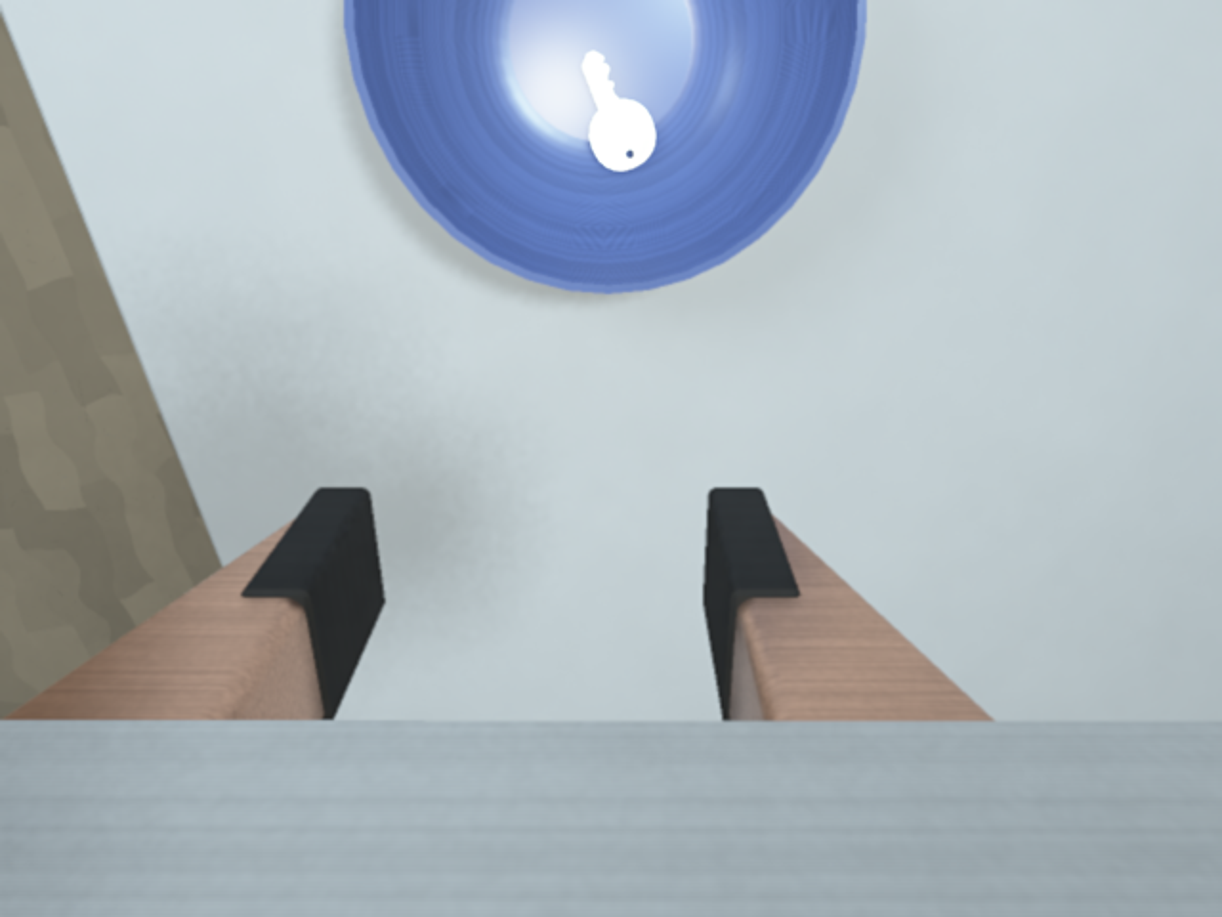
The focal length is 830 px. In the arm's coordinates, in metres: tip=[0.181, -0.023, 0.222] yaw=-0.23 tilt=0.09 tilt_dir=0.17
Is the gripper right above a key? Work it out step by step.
Key: at (615, 121)
Where the gripper would land: (541, 262)
Error right in the image ≈ 0.030 m
Error up in the image ≈ 0.053 m
Image right, in the arm's axes = (cos(yaw), sin(yaw)) = (cos(-0.23), sin(-0.23)) = (0.974, -0.228)
Image up, in the arm's axes = (-sin(yaw), cos(yaw)) = (0.228, 0.974)
Move = error right × image right + error up × image up = 0.030 × (0.974, -0.228) + 0.053 × (0.228, 0.974) = (0.041, 0.045) m
Goal = tip + move = (0.181, -0.023) + (0.041, 0.045) = (0.222, 0.022) m
Length of the move = √(0.041² + 0.045²) = 0.061 m
Lined up (within 0.02 m)? 0.061 ≥ 0.02, so no
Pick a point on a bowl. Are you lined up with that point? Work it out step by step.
Bowl: at (531, 107)
Where the gripper would land: (541, 262)
Error right in the image ≈ -0.001 m
Error up in the image ≈ 0.057 m
Image right, in the arm's axes = (cos(yaw), sin(yaw)) = (cos(-0.23), sin(-0.23)) = (0.974, -0.228)
Image up, in the arm's axes = (-sin(yaw), cos(yaw)) = (0.228, 0.974)
Move = error right × image right + error up × image up = -0.001 × (0.974, -0.228) + 0.057 × (0.228, 0.974) = (0.012, 0.056) m
Goal = tip + move = (0.181, -0.023) + (0.012, 0.056) = (0.193, 0.033) m
Length of the move = √(0.012² + 0.056²) = 0.057 m
Lined up (within 0.02 m)? 0.057 ≥ 0.02, so no
